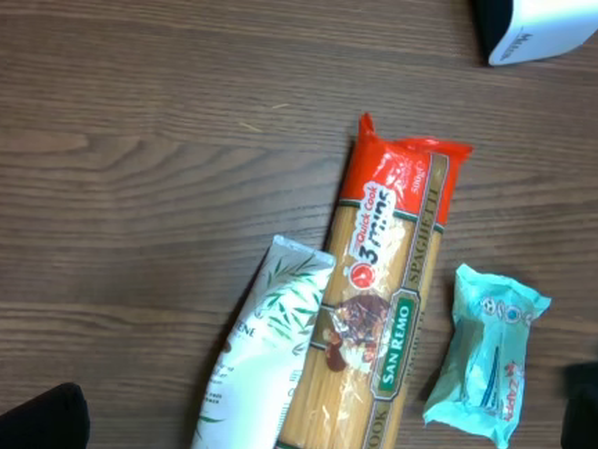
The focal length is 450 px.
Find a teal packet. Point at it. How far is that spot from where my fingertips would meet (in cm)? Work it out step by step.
Where the fingertips would meet: at (314, 410), depth ≈ 9.5 cm
Teal packet: at (475, 401), depth ≈ 31.0 cm
Ahead = object depth − fingertip depth = 31.0 − 9.5 = 21.5 cm
Right of the fingertips ≈ 10.9 cm
Down from the fingertips ≈ 7.0 cm
Total distance = √(ahead² + right² + down²) = √(21.5² + 10.9² + 7.0²) = 25.1 cm
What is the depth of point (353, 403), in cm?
31.3
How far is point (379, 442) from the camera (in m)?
0.320
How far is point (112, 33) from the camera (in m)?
0.334
